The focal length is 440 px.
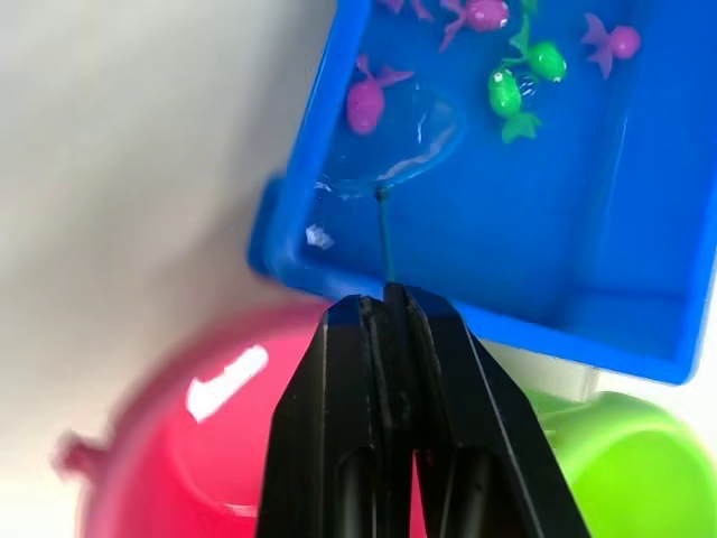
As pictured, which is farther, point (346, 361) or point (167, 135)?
point (167, 135)

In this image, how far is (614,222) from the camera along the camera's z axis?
0.710ft

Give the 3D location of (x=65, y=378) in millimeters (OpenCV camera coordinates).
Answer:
(-120, 46, 178)

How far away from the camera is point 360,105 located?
19.7 cm

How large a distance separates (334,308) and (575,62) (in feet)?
0.73

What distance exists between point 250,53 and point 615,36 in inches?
7.40

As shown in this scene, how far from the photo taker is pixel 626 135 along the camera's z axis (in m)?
0.22

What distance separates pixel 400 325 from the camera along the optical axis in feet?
0.26

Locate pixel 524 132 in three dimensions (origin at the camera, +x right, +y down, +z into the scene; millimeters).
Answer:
(85, -67, 223)

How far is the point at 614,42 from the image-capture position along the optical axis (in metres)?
0.23

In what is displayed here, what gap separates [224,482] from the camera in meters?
0.19

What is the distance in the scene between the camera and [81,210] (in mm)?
180

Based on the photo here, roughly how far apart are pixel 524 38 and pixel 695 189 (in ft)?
0.36

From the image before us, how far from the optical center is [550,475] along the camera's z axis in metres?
0.06

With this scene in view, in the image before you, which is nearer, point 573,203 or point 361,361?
point 361,361

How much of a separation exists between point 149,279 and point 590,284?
0.21m

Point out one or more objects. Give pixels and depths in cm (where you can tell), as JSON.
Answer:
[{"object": "small light-blue hoop net", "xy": [387, 147]}, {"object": "pink toy fish", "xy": [365, 104], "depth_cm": 19.6}]
